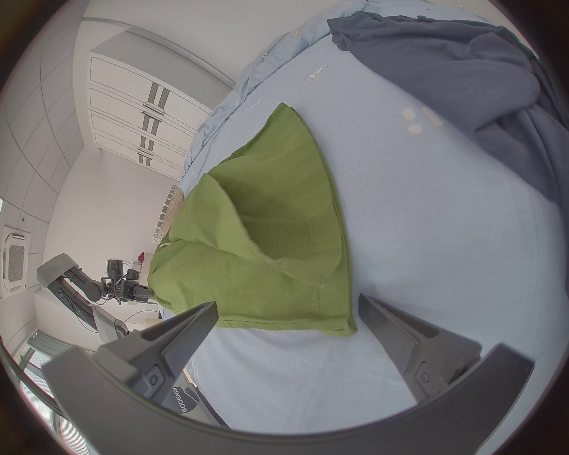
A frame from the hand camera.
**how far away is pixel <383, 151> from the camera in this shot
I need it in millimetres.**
about 95 millimetres

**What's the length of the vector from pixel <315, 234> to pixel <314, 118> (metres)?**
about 0.149 metres

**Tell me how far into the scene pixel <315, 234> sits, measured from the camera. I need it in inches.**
about 4.3 inches

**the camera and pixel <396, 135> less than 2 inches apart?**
no

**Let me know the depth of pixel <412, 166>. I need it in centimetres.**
about 7.8 centimetres

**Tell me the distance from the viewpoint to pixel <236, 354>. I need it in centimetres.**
about 13.1 centimetres

